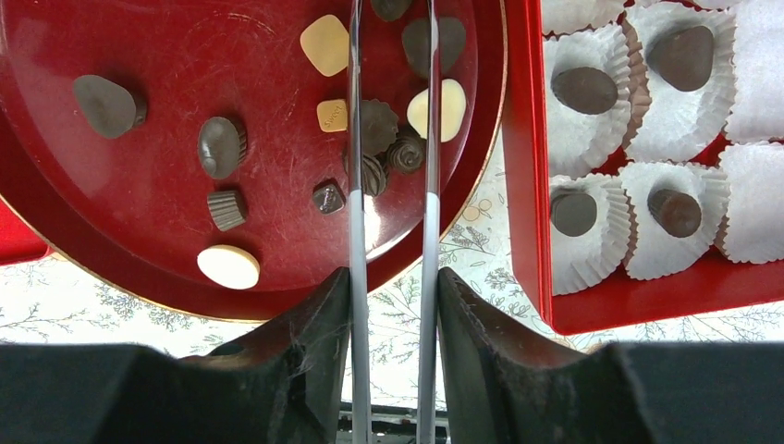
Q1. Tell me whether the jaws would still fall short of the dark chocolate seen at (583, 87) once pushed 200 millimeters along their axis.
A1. no

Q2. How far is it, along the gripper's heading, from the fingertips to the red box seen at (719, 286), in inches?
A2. 2.0 inches more.

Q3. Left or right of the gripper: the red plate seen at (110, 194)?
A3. Left, that's it.

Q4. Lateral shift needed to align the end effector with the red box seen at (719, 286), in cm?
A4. 20.6 centimeters right, more or less.

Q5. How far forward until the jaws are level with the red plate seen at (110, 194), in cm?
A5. About 9.7 centimeters, forward only.

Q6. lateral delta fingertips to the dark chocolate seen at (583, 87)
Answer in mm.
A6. Something like 107 millimeters right.

